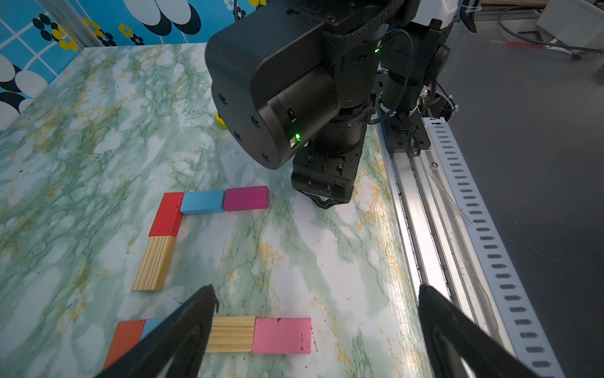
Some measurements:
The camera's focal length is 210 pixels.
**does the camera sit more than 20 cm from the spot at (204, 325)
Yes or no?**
No

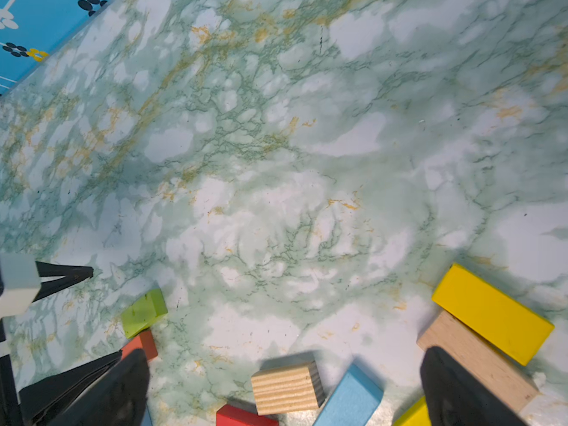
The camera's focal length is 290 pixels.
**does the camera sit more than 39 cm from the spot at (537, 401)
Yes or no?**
No

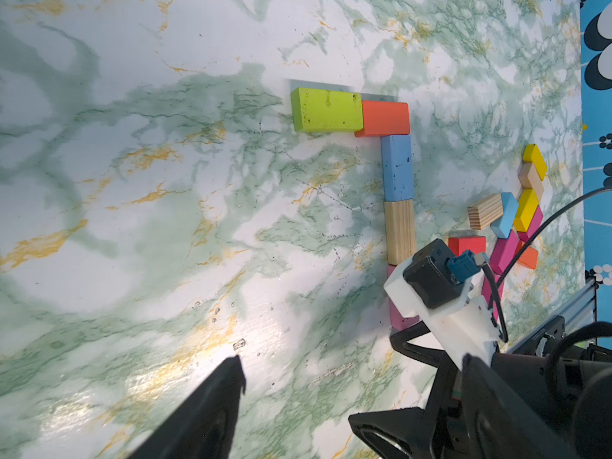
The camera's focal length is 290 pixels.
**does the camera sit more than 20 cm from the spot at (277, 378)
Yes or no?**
Yes

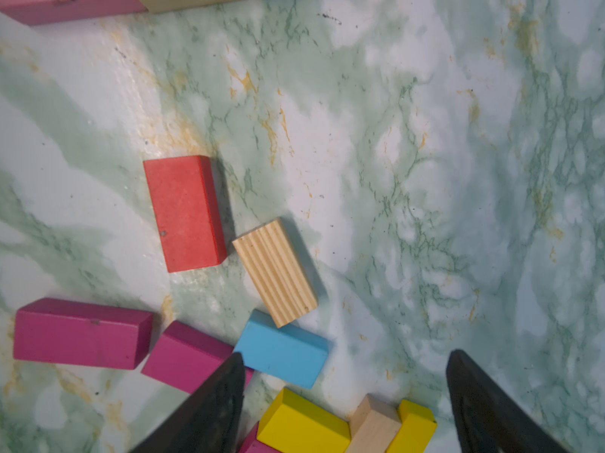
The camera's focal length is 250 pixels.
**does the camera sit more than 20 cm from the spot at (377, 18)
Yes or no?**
No

